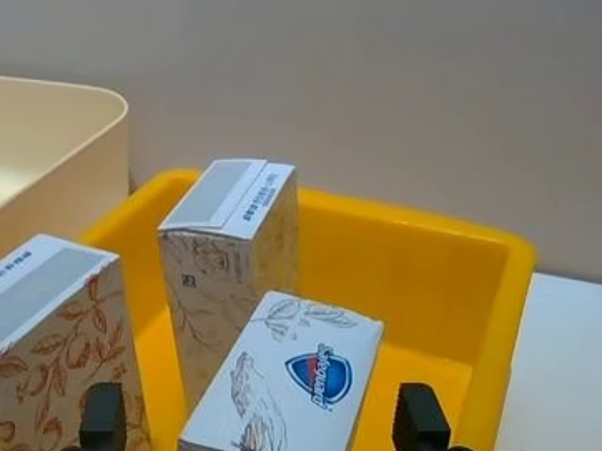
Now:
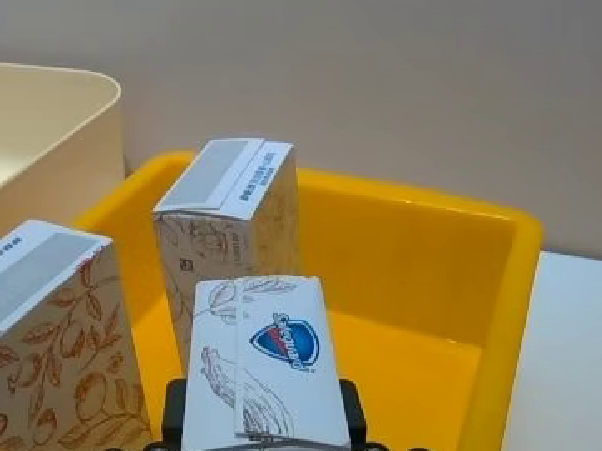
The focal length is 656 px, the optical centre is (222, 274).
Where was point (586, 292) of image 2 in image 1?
[577, 314]
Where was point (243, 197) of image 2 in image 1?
[245, 217]
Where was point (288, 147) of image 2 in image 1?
[290, 168]
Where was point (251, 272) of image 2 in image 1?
[252, 289]
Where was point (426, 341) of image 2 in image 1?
[420, 359]
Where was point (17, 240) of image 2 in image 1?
[27, 254]
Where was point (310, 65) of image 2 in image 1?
[312, 88]
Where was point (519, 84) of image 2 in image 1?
[515, 110]
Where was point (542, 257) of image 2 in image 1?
[534, 278]
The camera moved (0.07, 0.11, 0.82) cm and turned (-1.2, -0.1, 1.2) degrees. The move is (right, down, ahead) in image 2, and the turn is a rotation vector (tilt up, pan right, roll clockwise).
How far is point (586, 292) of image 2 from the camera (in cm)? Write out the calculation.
In image 1: (577, 314)
Lens distortion: small
Without the rotation = (577, 314) rotated by (1.2, 0.1, -1.2) degrees = (579, 293)
Shift in x = 579 - 586 = -7 px, too small to triangulate
Estimated depth ~ 33.4 cm
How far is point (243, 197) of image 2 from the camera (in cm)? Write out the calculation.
In image 1: (245, 217)
Lens distortion: small
Without the rotation = (245, 217) rotated by (1.2, 0.1, -1.2) degrees = (245, 203)
Shift in y = 203 - 197 = 6 px, too small to triangulate
Estimated depth ~ 21.7 cm
